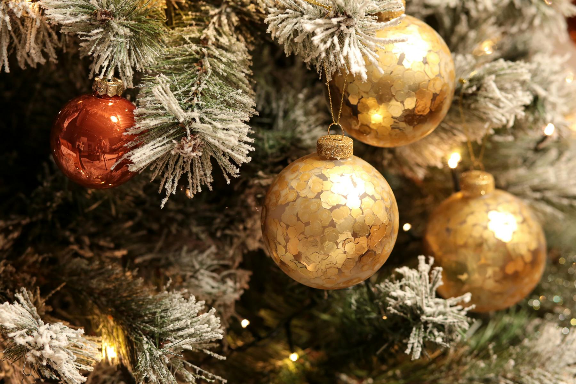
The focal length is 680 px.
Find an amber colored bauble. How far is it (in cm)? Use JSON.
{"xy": [329, 219], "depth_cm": 38.5}
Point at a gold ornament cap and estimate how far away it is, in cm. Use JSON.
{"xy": [477, 183], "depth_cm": 49.4}
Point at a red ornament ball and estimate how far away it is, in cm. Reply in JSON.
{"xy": [94, 137], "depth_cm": 38.5}
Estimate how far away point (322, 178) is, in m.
0.391
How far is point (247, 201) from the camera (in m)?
0.468
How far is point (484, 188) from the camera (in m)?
0.494
